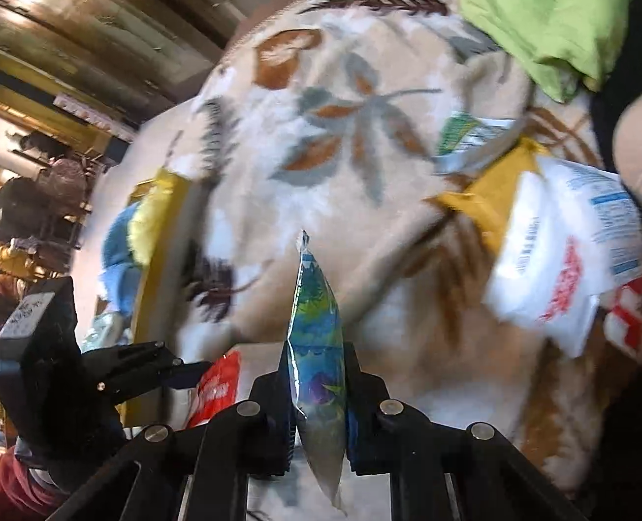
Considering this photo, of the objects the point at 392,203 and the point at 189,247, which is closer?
the point at 392,203

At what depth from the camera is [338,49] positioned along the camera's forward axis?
0.855 feet

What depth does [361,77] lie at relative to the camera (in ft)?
0.798

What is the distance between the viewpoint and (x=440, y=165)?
176 millimetres

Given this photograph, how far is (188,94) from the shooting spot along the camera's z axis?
1.546 m

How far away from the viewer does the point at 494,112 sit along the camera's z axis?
166 mm

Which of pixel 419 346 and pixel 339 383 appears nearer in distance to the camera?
pixel 339 383

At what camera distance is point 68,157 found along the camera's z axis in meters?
2.187

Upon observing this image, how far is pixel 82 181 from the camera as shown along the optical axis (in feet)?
7.790

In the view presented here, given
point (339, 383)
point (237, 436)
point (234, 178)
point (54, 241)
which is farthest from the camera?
point (54, 241)

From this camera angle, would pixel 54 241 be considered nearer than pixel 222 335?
No

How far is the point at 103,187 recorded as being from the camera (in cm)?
225.4

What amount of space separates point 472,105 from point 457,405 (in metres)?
0.199

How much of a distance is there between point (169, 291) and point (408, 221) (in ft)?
0.813

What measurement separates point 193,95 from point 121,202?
88.2 centimetres

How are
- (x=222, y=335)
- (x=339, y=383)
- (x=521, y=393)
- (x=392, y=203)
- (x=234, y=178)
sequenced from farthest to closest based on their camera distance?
(x=234, y=178) → (x=222, y=335) → (x=392, y=203) → (x=521, y=393) → (x=339, y=383)

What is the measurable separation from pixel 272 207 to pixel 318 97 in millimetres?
117

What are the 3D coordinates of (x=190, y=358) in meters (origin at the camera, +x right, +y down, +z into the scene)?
(-0.126, 0.094, 0.263)

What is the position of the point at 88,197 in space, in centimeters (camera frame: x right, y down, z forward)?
(-242.3, -68.7, 245.1)

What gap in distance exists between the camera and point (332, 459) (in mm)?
78

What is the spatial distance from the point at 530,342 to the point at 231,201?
27.5 cm

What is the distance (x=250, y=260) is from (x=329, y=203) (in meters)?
0.085

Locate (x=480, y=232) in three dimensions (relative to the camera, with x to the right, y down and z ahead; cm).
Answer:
(9.5, -1.7, 16.3)
